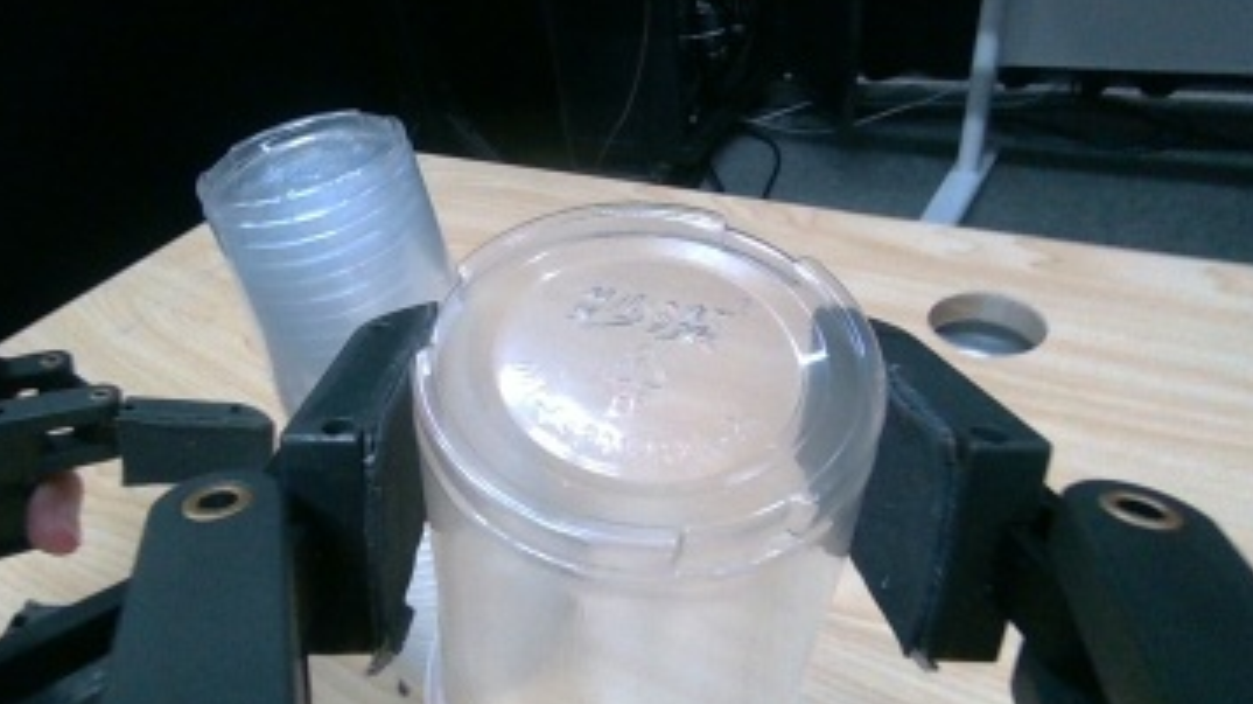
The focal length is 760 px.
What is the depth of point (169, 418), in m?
0.202
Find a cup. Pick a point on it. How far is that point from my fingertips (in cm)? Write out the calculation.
Where the fingertips would meet: pixel (608, 376), depth ≈ 11.2 cm
Cup: pixel (320, 218), depth ≈ 16.4 cm
Forward = object depth − fingertip depth = 16.4 − 11.2 = 5.2 cm
Right of the fingertips ≈ -5.8 cm
Down from the fingertips ≈ -3.1 cm
Straight-line distance = √(forward² + right² + down²) = √(5.2² + (-5.8)² + (-3.1)²) = 8.4 cm
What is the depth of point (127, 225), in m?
1.177
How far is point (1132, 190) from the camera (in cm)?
147.4
